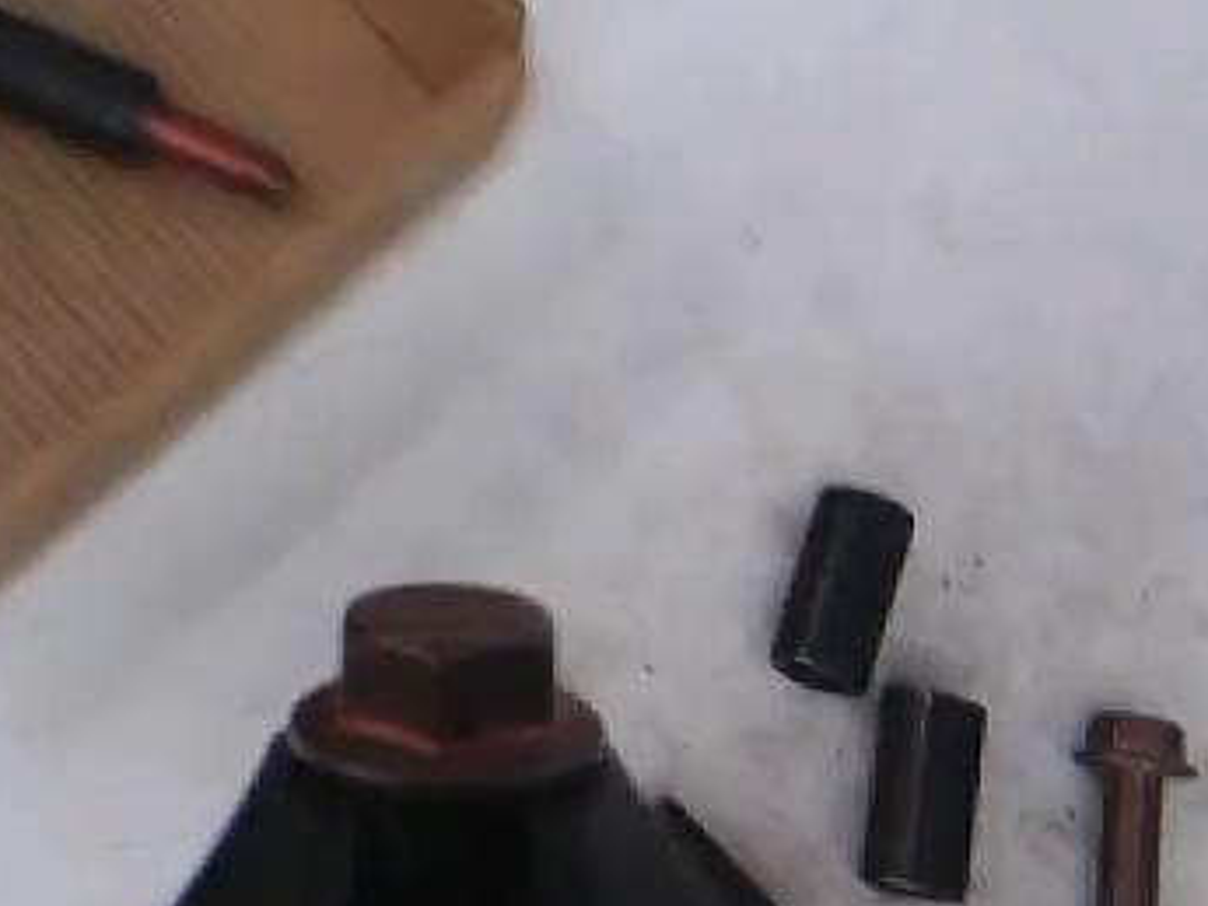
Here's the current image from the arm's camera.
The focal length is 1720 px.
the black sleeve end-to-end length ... 3.6 cm
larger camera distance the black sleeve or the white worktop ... The white worktop
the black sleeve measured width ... 1.8 cm
